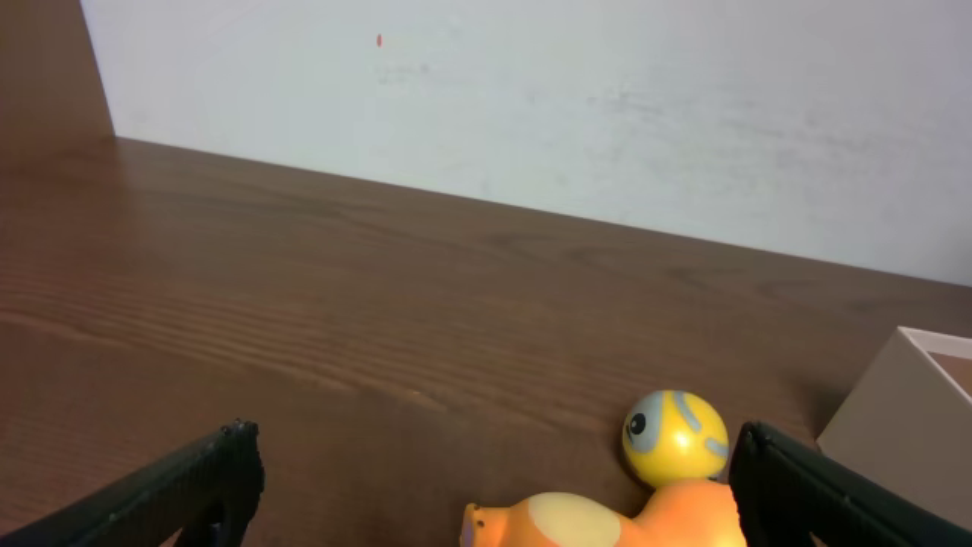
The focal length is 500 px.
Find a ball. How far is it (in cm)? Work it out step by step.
Pixel: (673, 435)
Edges: (623, 445), (724, 428)
Size in pixels = sqrt((724 - 623)^2 + (445 - 428)^2) = 102 px
Actual size ≈ 5.6 cm
Depth = focal length * actual size / size in pixels = 500 * 5.6 / 102 = 27.5 cm
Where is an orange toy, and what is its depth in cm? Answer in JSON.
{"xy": [687, 518], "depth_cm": 21.3}
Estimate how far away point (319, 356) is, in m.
0.352
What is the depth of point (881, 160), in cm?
53.3
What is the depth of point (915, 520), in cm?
6.0
